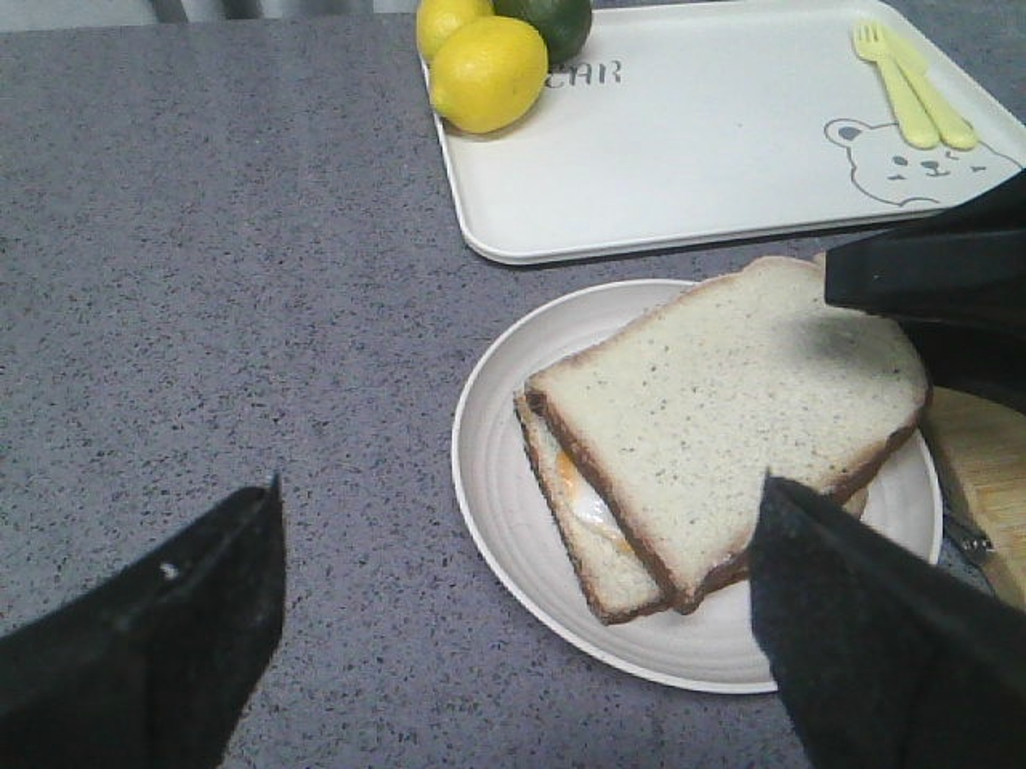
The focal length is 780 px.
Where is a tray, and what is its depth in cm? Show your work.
Position in the image: (691, 146)
Opposite edges: (443, 151), (983, 88)
Span in pixels = √((983 − 443)² + (151 − 88)²) = 544 px
Actual span ≈ 37.3 cm
Depth = focal length × actual span / span in pixels = 780 × 37.3 / 544 = 53.5 cm
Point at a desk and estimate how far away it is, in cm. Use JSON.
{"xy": [207, 273], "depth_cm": 42.6}
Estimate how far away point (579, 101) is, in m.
0.541
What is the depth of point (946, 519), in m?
0.330
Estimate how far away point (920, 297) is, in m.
0.250
